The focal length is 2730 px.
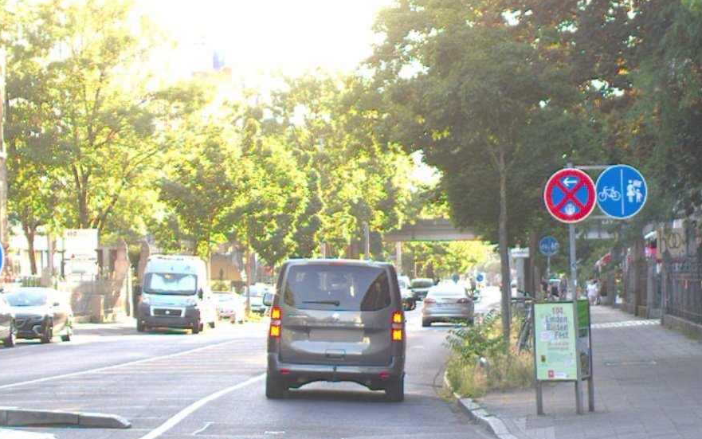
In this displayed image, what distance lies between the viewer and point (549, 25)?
1924 inches

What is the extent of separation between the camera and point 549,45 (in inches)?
2049

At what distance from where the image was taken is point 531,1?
5003cm

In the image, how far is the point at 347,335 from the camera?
35.5 metres
